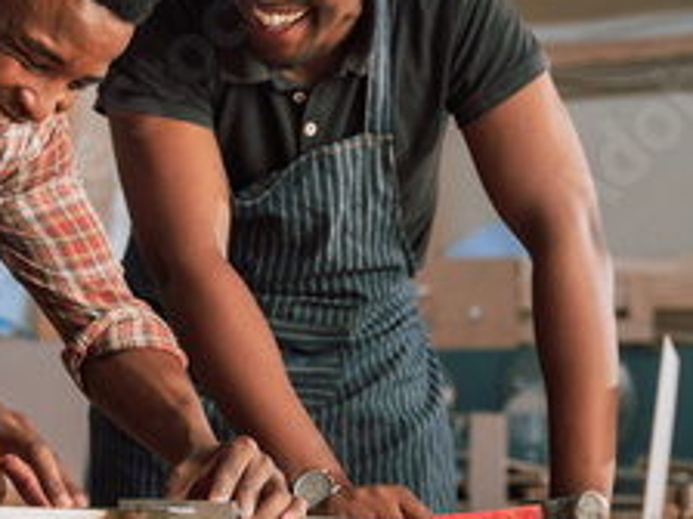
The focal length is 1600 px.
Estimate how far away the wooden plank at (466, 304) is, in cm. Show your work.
Edge pixels: (420, 302), (527, 302)
Physical size ≈ 31.9 cm
Size in pixels = 527 - 420 = 107 px
Depth = focal length * physical size / size in pixels = 1600 * 31.9 / 107 = 477.0 cm
